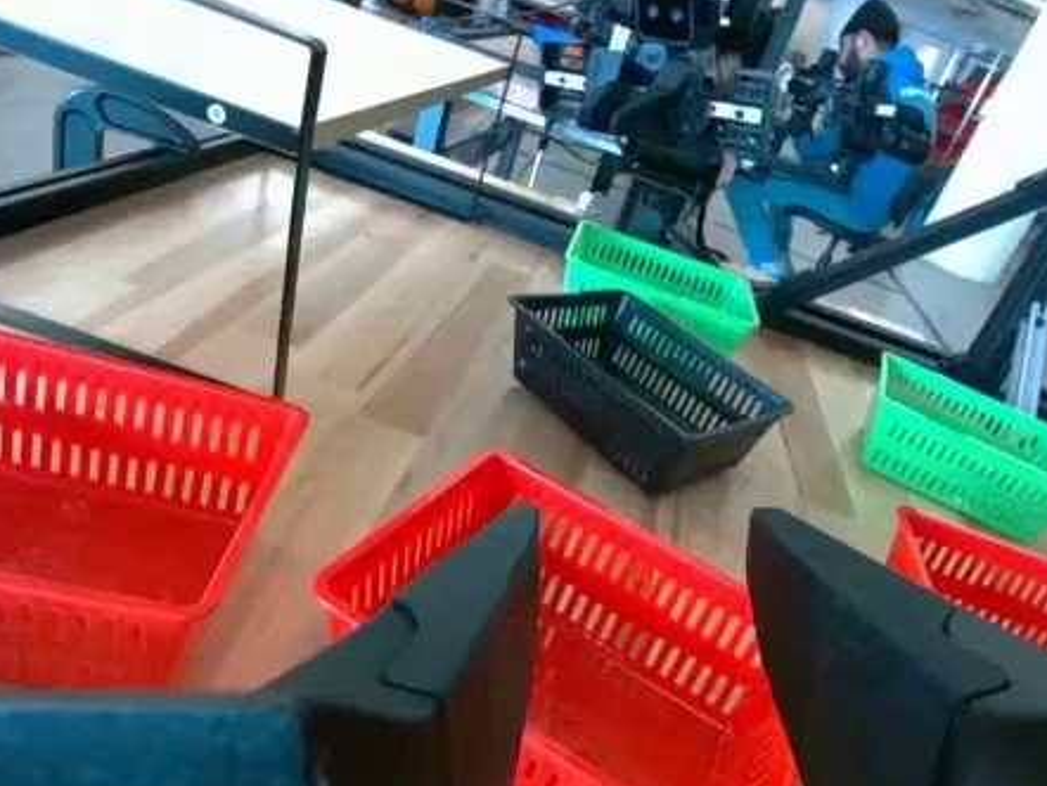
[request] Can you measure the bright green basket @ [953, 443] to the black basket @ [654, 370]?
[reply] About 21.4 centimeters, straight-line.
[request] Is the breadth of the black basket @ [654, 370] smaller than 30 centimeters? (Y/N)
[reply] Y.
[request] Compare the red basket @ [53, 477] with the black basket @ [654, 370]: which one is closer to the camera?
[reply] The closer one is the red basket.
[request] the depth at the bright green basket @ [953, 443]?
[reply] It's 53.2 centimeters away.
